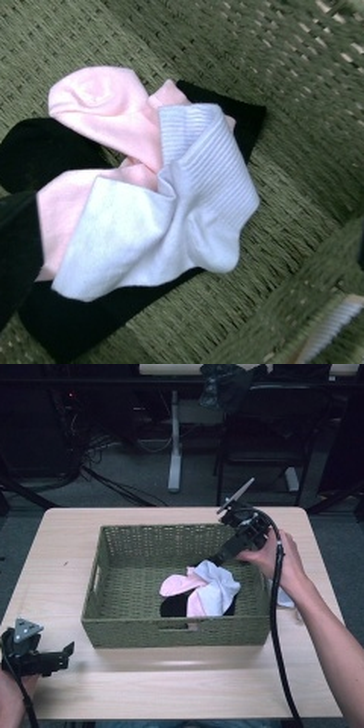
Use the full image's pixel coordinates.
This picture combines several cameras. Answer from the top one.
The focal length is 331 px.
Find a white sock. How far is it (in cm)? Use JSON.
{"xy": [175, 220], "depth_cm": 21.5}
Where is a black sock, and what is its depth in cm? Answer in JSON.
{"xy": [37, 152], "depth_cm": 25.1}
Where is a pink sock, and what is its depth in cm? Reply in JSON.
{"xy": [102, 103], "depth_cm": 25.6}
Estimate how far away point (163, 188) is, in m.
0.214
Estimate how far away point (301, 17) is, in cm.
17.7
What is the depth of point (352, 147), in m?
0.228
